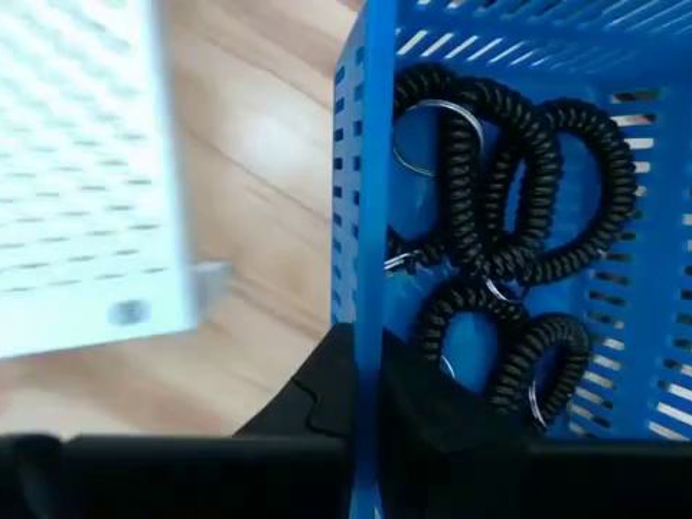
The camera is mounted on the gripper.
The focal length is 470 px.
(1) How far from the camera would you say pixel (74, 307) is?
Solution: 15.9 centimeters.
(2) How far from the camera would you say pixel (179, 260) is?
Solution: 17.0 centimeters.
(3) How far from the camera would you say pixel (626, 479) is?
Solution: 3.7 centimeters.
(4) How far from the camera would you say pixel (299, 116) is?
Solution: 30.4 centimeters.
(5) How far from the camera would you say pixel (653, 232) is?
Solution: 21.1 centimeters.
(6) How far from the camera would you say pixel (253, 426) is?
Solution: 6.0 centimeters.
